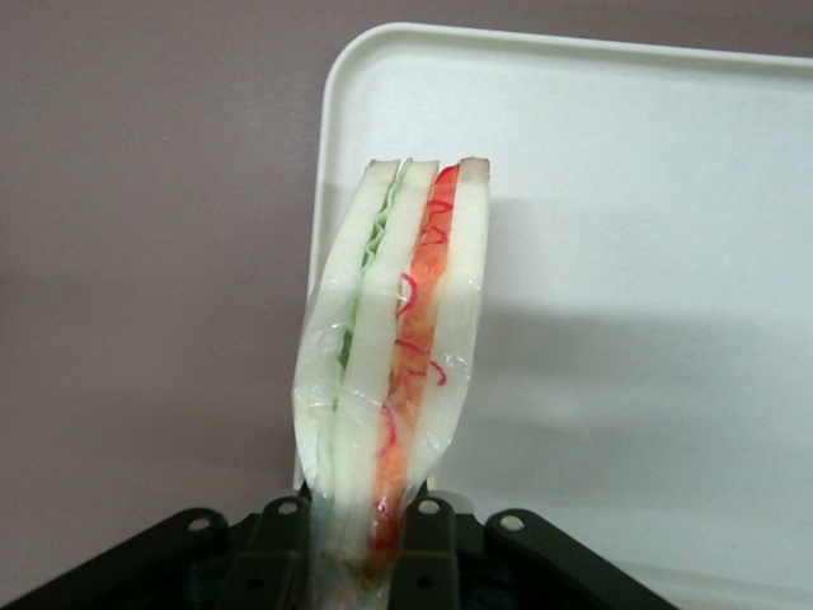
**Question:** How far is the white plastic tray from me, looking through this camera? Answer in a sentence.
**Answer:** The white plastic tray sits about 0.241 m away.

